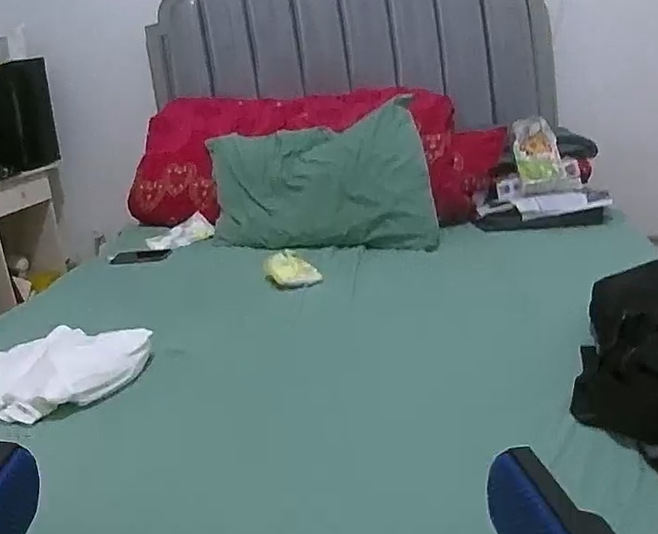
**Would point column 433, row 444 be more than 20 in from the camera in this shot?**
Yes.

**Would point column 134, row 75 be more than 56 in from the camera in this shot?**
Yes.

**Would point column 48, row 180 be more than 120 in from the camera in this shot?**
No.

**Would point column 518, row 25 be more than 160 in from the camera in this shot?**
No.

**Would point column 194, row 526 be more than 30 in from the camera in this shot?**
No.

